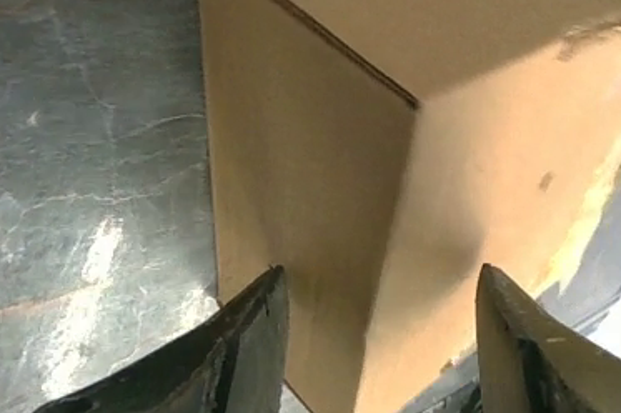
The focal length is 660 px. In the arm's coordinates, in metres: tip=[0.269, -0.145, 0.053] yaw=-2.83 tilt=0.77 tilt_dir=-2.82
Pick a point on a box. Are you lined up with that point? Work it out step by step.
Box: at (440, 62)
Spot straight below the gripper: (379, 283)
Offset right in the image ≈ 0.003 m
Offset up in the image ≈ 0.065 m
Image right, in the arm's axes = (cos(yaw), sin(yaw)) = (cos(-2.83), sin(-2.83)) = (-0.952, -0.307)
Image up, in the arm's axes = (-sin(yaw), cos(yaw)) = (0.307, -0.952)
Move = offset right × image right + offset up × image up = 0.003 × (-0.952, -0.307) + 0.065 × (0.307, -0.952) = (0.017, -0.063) m
Goal = tip + move = (0.269, -0.145) + (0.017, -0.063) = (0.286, -0.208) m
Length of the move = √(0.017² + (-0.063)²) = 0.065 m
Lined up (within 0.02 m)? 0.065 ≥ 0.02, so no
